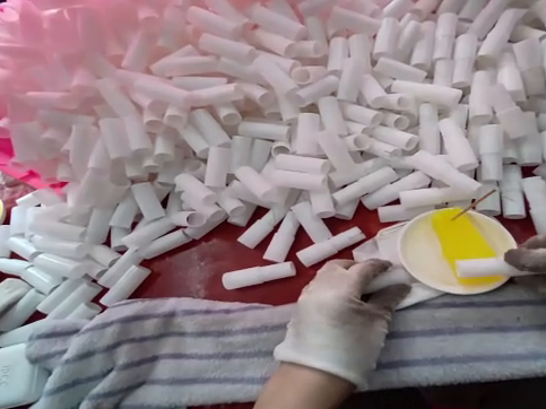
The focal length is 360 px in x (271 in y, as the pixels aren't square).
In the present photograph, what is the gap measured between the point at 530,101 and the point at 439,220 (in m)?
0.195

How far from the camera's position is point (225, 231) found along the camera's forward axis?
42.7 cm

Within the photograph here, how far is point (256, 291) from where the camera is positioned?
38.5 cm

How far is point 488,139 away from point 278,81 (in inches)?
8.82

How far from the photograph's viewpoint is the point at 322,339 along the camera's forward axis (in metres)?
0.257

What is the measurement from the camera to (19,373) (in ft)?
1.288

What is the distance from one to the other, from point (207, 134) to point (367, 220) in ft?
0.681

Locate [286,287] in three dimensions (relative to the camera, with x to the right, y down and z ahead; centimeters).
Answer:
(1.6, 11.3, 37.7)

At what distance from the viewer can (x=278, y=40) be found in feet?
1.153

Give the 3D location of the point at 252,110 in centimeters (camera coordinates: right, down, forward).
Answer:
(-2.2, -14.4, 40.7)

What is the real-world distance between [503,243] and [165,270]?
1.146ft

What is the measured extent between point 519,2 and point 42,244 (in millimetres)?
643

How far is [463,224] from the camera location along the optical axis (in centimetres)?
30.3

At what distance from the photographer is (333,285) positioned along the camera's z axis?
0.277m

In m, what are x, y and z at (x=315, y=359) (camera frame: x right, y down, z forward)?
(0.031, 0.141, 0.253)

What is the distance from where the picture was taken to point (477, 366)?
268mm

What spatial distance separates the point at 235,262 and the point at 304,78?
27.3 centimetres

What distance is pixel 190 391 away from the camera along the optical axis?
334 mm
